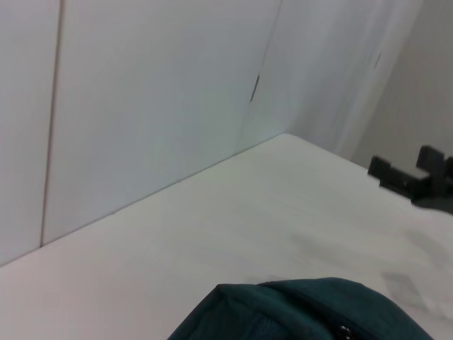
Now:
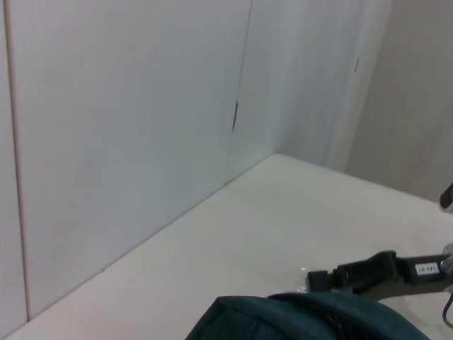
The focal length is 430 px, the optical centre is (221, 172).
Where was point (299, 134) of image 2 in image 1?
[311, 118]
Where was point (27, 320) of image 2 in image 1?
[40, 246]
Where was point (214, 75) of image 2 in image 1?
[241, 44]
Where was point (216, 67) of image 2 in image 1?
[245, 37]
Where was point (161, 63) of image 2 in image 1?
[194, 23]
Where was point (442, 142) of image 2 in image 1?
[449, 147]
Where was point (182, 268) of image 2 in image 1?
[186, 223]
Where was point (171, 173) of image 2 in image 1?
[187, 133]
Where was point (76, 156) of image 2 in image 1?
[105, 100]
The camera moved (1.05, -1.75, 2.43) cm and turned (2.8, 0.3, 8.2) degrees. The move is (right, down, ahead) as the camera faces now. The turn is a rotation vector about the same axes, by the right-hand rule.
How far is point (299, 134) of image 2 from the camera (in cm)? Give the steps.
Match in image 1: (311, 118)
Lens distortion: small
Corrected for the turn = (311, 118) rotated by (-2.8, -0.3, -8.2) degrees = (301, 127)
Shift in y = 127 − 134 = -7 px, too small to triangulate
Depth ≈ 100.4 cm
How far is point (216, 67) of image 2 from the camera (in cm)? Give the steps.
Match in image 1: (245, 37)
Lens distortion: small
Corrected for the turn = (245, 37) rotated by (-2.8, -0.3, -8.2) degrees = (225, 58)
Shift in x = 225 − 216 = 9 px, too small to triangulate
Depth ≈ 56.0 cm
